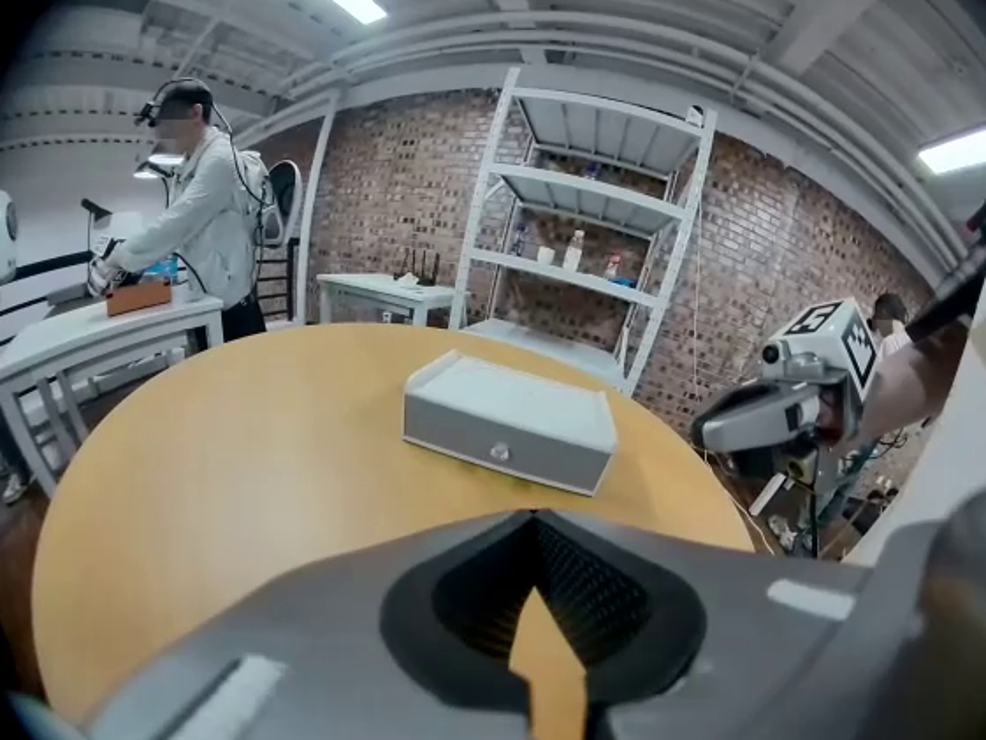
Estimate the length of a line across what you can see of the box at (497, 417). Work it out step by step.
Physical size ≈ 24.7 cm
Edges: (405, 392), (615, 450)
Size in the image = √((615 − 405)² + (450 − 392)²) = 218 px
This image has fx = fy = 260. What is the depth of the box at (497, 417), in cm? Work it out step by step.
Depth = focal length × physical size ÷ size in the image = 260 × 24.7 ÷ 218 = 29.5 cm
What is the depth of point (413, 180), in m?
2.057
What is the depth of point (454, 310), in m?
1.356
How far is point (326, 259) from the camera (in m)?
2.594
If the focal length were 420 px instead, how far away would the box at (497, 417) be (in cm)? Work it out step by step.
Depth = focal length × physical size ÷ size in the image = 420 × 24.7 ÷ 218 = 47.6 cm
